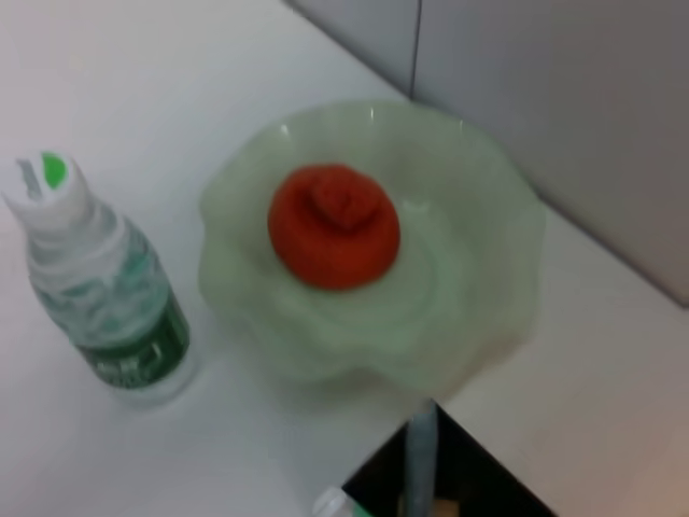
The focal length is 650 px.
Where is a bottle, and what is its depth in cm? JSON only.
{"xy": [102, 284], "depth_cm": 30.9}
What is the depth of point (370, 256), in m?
0.426
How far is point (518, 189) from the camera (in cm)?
43.3
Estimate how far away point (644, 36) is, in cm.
36.3
